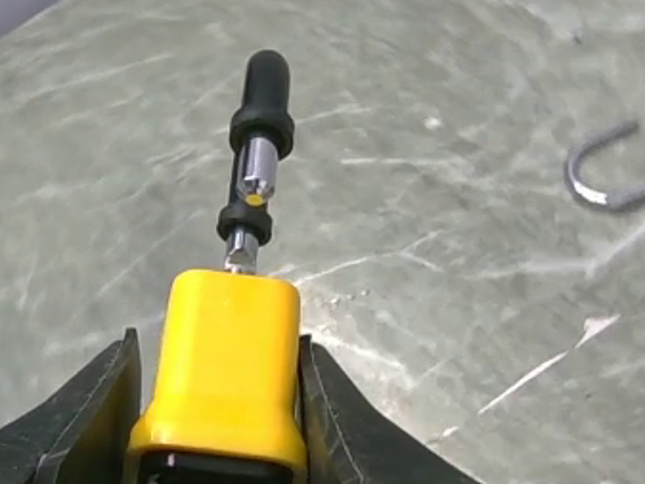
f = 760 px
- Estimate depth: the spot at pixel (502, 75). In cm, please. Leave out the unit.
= 54.8
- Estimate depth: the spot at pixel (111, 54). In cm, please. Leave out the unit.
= 62.3
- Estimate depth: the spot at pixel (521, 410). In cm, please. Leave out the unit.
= 43.8
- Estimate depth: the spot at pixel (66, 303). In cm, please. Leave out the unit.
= 51.8
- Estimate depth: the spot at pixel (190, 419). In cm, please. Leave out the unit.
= 11.0
